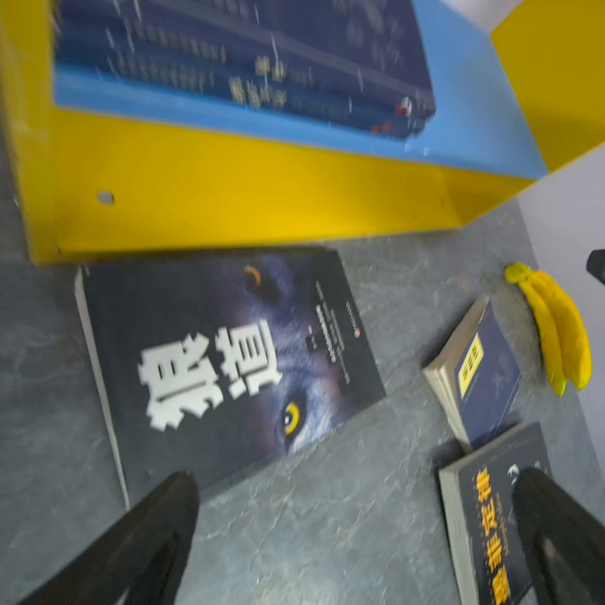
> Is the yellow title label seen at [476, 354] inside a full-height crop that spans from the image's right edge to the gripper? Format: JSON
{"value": "yes"}
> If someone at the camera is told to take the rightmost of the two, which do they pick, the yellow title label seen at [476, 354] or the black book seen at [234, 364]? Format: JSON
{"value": "the yellow title label"}
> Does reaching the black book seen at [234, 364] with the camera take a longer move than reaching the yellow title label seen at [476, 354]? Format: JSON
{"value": "no"}
